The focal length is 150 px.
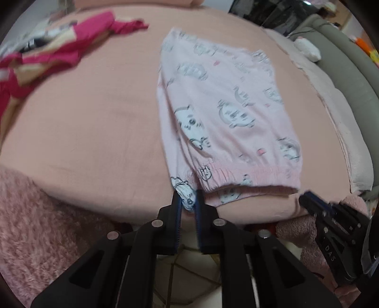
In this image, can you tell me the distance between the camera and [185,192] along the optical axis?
0.12 meters

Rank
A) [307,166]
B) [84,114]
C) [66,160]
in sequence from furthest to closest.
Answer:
1. [307,166]
2. [84,114]
3. [66,160]

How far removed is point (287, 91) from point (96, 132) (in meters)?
0.41

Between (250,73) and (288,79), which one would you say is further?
(288,79)

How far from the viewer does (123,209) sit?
0.376ft

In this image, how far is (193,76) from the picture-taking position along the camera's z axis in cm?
18.3

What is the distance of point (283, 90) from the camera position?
0.923ft

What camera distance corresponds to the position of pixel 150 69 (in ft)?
0.62

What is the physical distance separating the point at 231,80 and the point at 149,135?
0.15 m

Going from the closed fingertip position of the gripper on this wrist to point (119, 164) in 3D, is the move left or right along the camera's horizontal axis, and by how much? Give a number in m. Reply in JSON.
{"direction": "left", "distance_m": 0.063}

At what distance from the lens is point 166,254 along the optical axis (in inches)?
2.51

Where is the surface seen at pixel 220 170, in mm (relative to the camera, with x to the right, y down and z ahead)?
(28, 12, 124)

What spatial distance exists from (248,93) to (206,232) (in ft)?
0.66

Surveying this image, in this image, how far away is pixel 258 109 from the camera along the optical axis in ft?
0.59

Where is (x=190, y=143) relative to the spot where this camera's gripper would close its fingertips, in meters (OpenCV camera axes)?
(0.002, -0.046, 0.003)

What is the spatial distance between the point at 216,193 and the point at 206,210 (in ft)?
0.13

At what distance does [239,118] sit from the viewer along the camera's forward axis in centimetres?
16.3

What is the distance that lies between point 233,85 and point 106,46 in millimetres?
265

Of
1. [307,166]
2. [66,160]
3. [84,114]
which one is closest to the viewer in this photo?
[66,160]

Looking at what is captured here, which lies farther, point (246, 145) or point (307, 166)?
point (307, 166)

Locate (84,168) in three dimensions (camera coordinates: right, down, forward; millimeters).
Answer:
(-101, 12, 117)

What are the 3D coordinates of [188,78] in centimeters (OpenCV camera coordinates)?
(0.2, -10.4, 17.7)

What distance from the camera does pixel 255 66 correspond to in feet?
0.84

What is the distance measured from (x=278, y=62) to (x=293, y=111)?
30.9cm

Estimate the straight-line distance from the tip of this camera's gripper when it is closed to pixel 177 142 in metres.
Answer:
0.05

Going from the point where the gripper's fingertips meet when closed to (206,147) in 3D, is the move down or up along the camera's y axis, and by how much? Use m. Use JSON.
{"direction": "up", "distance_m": 0.043}

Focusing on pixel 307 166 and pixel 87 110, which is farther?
pixel 307 166
